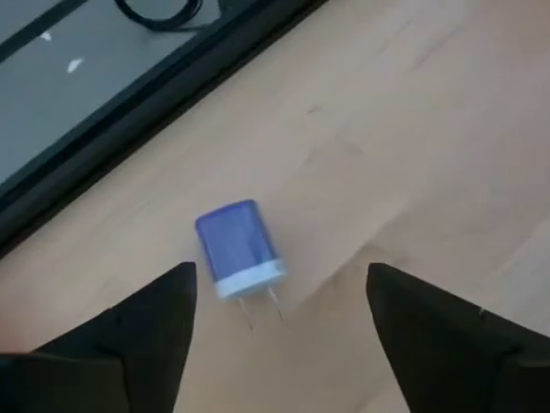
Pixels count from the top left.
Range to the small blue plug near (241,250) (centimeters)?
roughly 14.0 centimeters
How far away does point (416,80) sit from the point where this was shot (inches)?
roughly 7.7 inches
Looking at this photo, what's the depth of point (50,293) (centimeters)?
roughly 16.4 centimeters
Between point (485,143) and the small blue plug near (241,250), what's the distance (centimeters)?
roughly 13.2 centimeters
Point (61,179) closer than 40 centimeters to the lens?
yes
